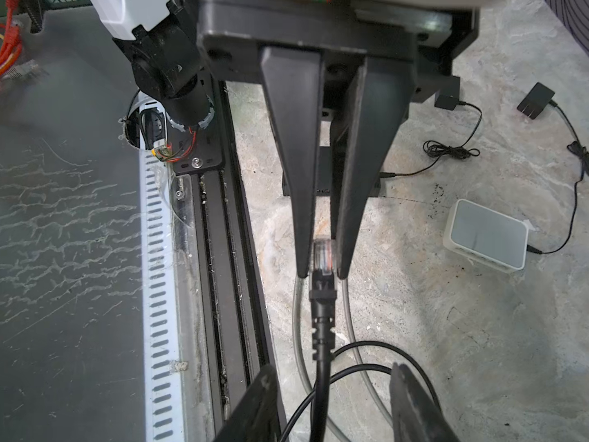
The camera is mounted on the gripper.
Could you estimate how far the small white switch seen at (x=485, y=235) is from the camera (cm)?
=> 34.5 centimeters
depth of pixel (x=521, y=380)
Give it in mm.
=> 299 millimeters
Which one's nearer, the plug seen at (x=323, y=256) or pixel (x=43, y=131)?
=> the plug seen at (x=323, y=256)
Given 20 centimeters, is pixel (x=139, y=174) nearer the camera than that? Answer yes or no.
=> no
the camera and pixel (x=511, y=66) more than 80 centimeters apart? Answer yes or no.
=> no
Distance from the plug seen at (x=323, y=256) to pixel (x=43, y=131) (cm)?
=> 55.0 centimeters
